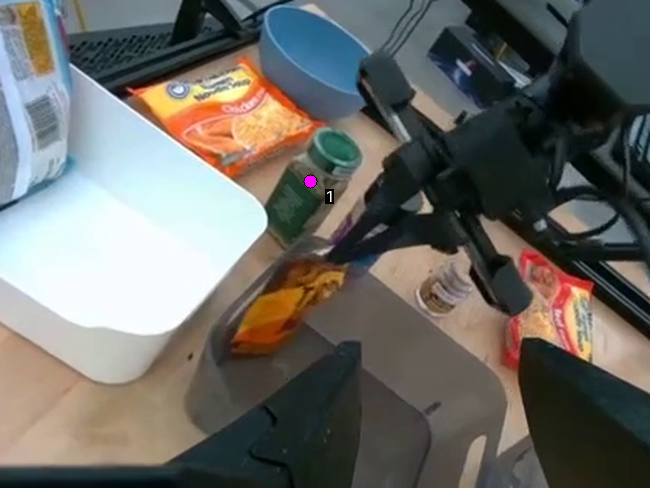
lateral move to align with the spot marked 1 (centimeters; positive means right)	-7.5
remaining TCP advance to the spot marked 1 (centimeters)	29.8
